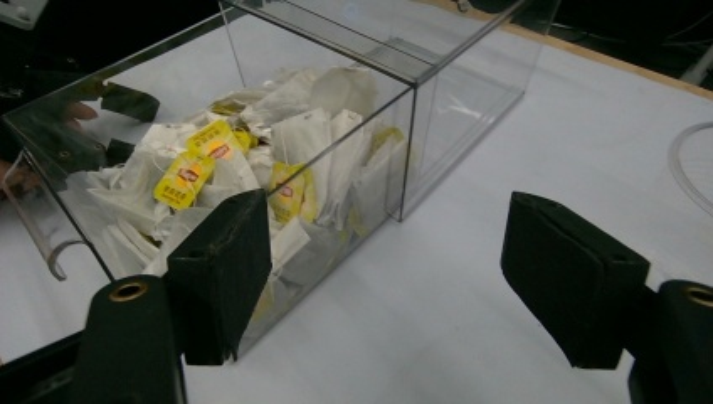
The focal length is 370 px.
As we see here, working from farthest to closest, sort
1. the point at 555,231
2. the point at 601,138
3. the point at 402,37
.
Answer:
1. the point at 402,37
2. the point at 601,138
3. the point at 555,231

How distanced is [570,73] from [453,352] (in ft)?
0.987

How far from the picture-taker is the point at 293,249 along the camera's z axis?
0.182 meters

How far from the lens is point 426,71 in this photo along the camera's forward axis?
0.171 metres

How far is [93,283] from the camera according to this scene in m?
0.232

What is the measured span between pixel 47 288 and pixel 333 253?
186 mm

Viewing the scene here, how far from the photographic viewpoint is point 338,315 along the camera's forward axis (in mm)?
212

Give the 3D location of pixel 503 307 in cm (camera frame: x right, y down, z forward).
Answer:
(8.6, 6.2, 21.3)

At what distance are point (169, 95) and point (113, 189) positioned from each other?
8.1 cm

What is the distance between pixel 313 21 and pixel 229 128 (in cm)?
8.1

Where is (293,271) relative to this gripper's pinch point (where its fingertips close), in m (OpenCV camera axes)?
(-0.041, 0.030, 0.078)

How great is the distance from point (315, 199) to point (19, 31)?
0.628 feet

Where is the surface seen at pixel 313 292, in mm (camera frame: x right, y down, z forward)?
(-26, 55, 222)

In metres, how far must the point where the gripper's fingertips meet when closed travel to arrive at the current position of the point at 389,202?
0.117

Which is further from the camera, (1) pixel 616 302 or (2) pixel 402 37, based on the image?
(2) pixel 402 37

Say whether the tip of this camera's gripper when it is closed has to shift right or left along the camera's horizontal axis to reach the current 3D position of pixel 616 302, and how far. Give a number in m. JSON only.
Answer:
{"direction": "right", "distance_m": 0.040}

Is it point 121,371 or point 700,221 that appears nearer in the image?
point 121,371

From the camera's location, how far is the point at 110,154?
236mm

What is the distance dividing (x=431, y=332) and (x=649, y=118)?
0.273 metres

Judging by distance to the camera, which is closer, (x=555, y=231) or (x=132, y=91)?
(x=555, y=231)

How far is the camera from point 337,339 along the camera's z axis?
0.671 ft

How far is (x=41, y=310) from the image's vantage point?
0.730ft

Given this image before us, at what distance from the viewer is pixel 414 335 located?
8.05 inches

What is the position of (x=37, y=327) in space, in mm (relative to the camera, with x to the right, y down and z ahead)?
(-190, 75, 216)

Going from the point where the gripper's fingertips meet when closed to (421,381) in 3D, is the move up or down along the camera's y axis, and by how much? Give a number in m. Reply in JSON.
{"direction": "down", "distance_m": 0.087}

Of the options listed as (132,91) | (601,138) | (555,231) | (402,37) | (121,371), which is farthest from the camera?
(402,37)

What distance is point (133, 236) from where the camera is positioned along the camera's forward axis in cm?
18.2
